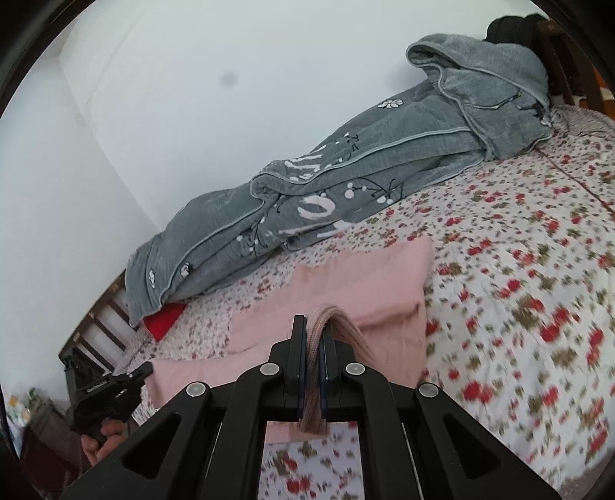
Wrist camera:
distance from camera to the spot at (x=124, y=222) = 1.044 meters
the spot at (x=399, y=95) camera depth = 0.626 meters
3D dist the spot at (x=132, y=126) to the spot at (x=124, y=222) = 0.563 meters
